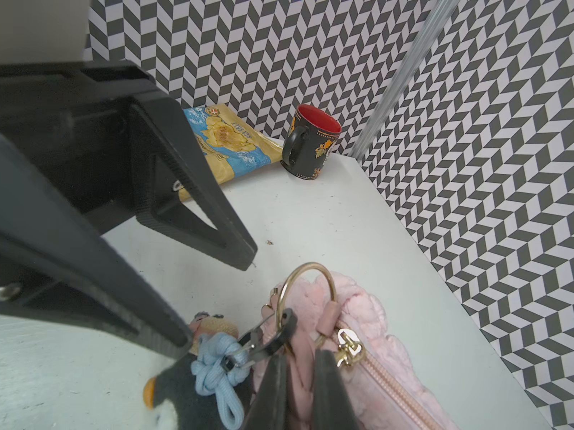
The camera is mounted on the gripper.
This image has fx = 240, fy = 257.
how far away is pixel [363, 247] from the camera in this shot 48.0 centimeters from the camera.
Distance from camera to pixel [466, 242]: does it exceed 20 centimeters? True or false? True
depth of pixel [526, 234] The camera is 41.0 centimeters from pixel [526, 234].
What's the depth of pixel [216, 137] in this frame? 46.2 centimeters.
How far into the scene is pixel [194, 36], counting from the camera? 44.4 centimeters, roughly.
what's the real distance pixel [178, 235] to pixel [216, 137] Straight line: 37.3 centimeters.
